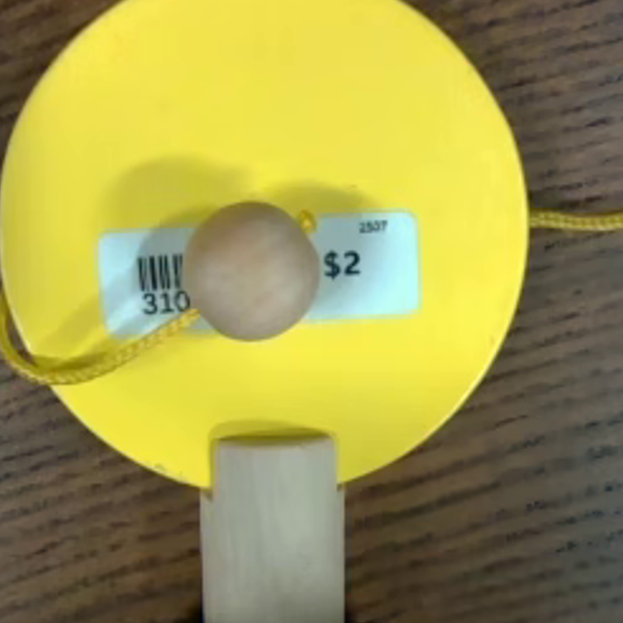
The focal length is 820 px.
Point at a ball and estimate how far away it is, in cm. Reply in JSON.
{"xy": [254, 274], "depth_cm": 6.9}
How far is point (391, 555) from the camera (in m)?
0.098
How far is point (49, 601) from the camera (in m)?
0.097
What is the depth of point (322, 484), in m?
0.080
